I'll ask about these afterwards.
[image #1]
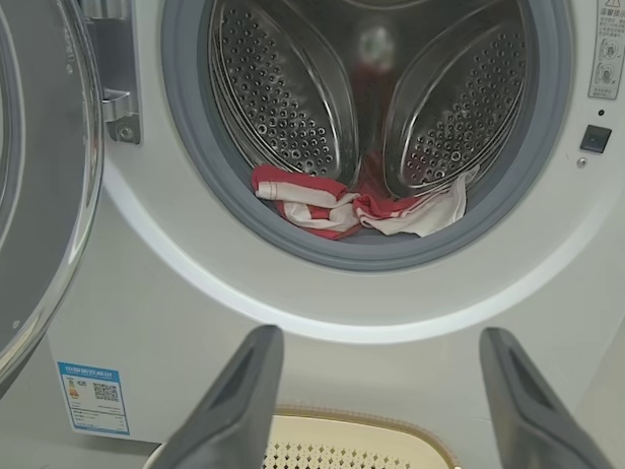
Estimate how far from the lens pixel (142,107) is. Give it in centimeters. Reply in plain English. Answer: Somewhere near 46.8 cm.
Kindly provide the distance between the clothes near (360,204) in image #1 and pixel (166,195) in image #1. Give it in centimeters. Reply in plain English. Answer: Around 18.4 cm.
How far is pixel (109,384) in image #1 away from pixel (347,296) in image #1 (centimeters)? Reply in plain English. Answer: They're about 29.4 cm apart.
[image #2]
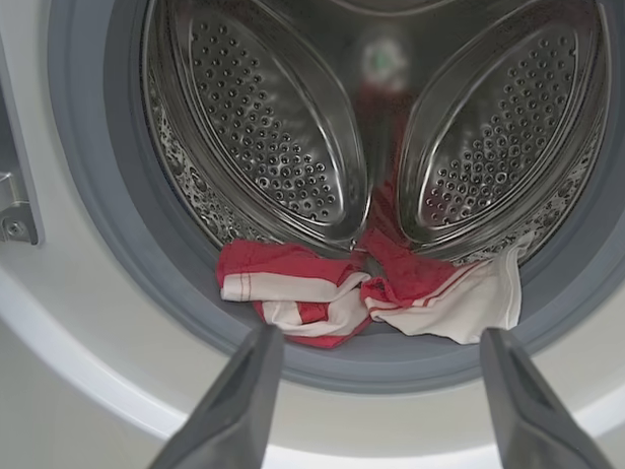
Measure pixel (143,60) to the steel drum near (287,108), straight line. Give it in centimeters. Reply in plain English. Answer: That's roughly 32.8 cm.
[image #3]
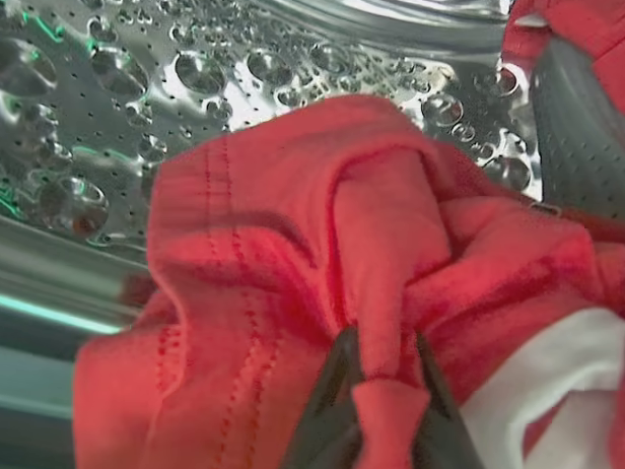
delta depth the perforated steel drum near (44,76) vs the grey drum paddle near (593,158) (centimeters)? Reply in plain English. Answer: The perforated steel drum near (44,76) sits 4.1 cm further back.
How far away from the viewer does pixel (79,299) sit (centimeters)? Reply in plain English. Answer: I'd say 12.9 cm.
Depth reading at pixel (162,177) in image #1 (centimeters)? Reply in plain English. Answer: Roughly 49.4 cm from the viewpoint.
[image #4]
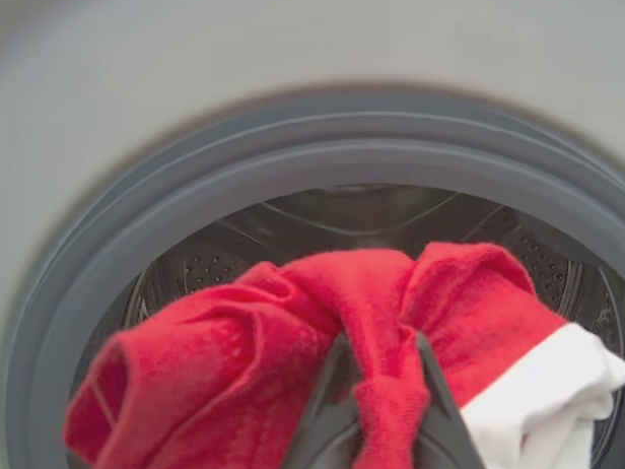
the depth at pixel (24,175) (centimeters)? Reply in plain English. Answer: 20.0 cm.
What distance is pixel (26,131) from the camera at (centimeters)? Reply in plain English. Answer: 19.6 cm.
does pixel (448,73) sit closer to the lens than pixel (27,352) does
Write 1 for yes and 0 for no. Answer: 1
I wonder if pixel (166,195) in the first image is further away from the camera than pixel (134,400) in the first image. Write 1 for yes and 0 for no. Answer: 0
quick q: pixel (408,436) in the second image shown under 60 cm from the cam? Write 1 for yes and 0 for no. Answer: 1
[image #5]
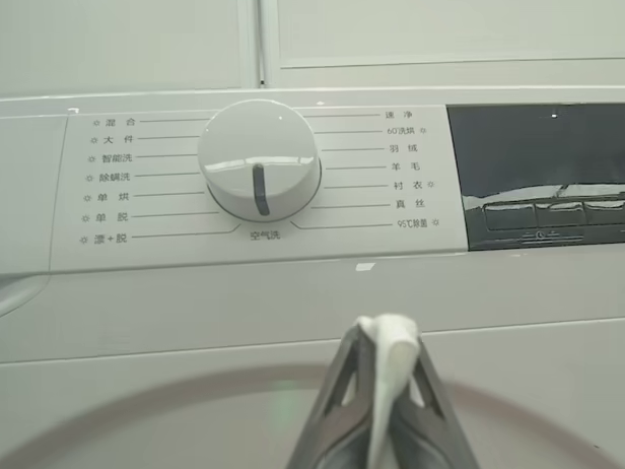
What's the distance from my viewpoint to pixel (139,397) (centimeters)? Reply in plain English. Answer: Maybe 23.0 cm.
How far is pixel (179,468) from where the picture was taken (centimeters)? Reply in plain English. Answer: It's about 22.6 cm away.
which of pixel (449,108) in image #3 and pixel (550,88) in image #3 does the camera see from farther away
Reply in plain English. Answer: Pixel (449,108) in image #3 is farther.
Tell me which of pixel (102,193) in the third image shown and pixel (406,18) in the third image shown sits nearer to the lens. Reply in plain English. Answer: It's pixel (102,193) in the third image shown.
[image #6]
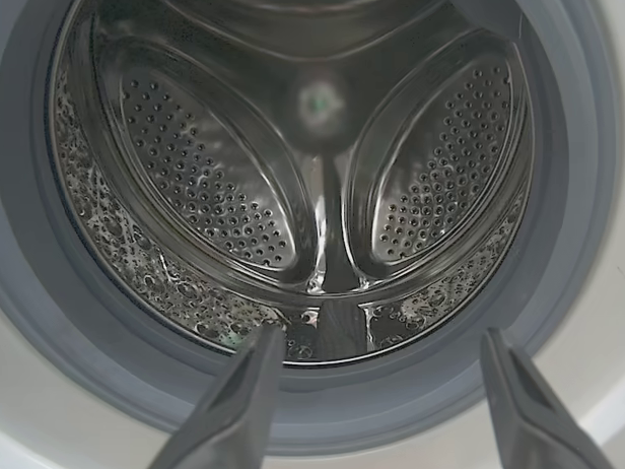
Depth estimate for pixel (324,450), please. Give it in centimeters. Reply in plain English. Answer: 32.9 cm or so.
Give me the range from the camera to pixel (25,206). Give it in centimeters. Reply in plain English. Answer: Estimated at 29.5 cm.
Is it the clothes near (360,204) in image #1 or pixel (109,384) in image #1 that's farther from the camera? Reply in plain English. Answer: Pixel (109,384) in image #1 lies farther out.
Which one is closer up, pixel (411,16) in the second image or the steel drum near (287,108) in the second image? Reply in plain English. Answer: Pixel (411,16) in the second image.
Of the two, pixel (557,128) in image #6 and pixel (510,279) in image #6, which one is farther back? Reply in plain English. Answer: It's pixel (510,279) in image #6.
